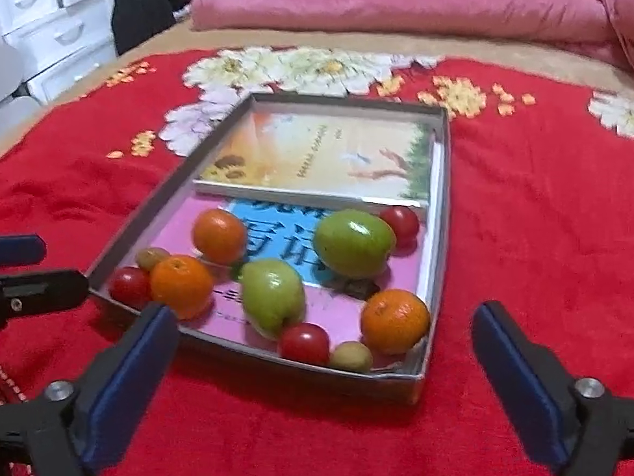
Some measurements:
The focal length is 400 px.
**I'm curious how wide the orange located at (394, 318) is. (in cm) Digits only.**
3.8

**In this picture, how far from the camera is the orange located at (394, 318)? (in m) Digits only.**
0.202

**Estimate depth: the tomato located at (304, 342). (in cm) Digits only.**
20.1

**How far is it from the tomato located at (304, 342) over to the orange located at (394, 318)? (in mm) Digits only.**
49

